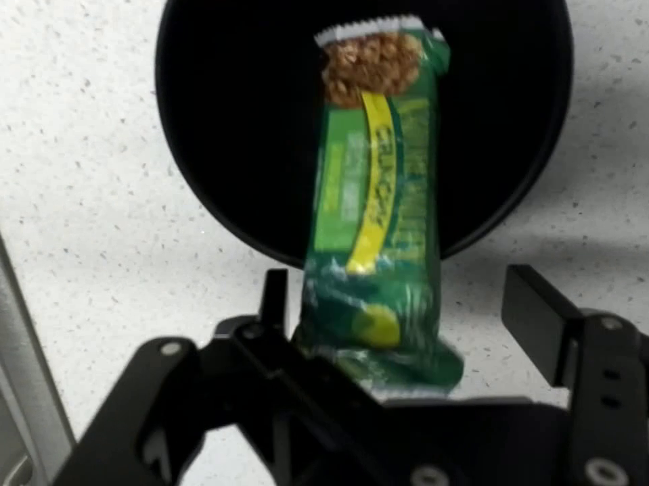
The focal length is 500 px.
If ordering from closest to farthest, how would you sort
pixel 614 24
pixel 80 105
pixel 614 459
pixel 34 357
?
pixel 614 459
pixel 614 24
pixel 80 105
pixel 34 357

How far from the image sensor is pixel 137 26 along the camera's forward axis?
211 mm

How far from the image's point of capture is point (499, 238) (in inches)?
9.25

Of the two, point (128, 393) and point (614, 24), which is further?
point (614, 24)

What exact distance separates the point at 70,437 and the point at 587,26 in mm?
376

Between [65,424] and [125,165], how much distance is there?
0.198 metres

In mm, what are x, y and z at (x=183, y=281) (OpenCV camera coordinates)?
(-77, 21, 268)

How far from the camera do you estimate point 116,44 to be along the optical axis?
0.216m

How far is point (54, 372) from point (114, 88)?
19.3 centimetres

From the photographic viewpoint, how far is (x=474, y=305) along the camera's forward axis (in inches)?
9.88

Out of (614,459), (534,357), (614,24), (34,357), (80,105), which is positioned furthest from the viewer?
(34,357)

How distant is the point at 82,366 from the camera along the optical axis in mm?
307

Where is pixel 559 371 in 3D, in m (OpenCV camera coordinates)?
(0.062, 0.034, 0.134)

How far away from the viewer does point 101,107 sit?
0.231 m

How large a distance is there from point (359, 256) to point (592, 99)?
0.125m

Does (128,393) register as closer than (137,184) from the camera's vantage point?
Yes

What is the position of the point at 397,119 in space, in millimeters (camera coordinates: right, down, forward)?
(24, -40, 164)

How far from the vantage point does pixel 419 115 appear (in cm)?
16.4

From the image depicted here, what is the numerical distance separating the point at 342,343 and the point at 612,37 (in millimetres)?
156

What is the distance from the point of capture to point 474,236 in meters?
0.170

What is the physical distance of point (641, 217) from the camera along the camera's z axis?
222mm

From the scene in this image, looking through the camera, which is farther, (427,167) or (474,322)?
(474,322)

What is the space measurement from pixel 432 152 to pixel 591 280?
125 mm
